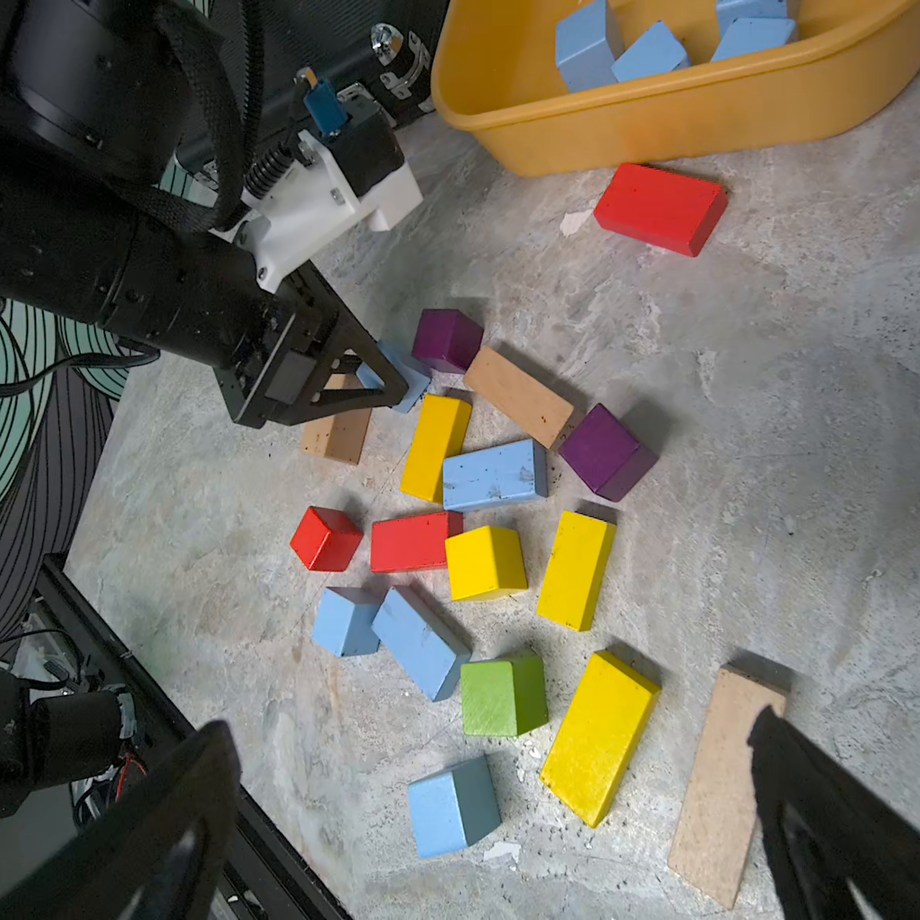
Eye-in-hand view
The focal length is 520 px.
**In a NumPy image array indexed as img[row, col] with row 0 at the top, is the row index of the cube at (341,622) smaller than that of the bar?
a: yes
b: no**
b

**If I tell you to grab whichever is farther left in the image, which do you take, the bar or the cube at (341,622)?
a: the bar
b: the cube**
b

**Taking the top-left corner as the origin, which would have the minimum y pixel coordinate, the bar or the cube at (341,622)?
a: the cube
b: the bar**
b

**If you removed whichever of the bar or the cube at (341,622) is further right in the image, which would remain?
a: the bar
b: the cube**
b

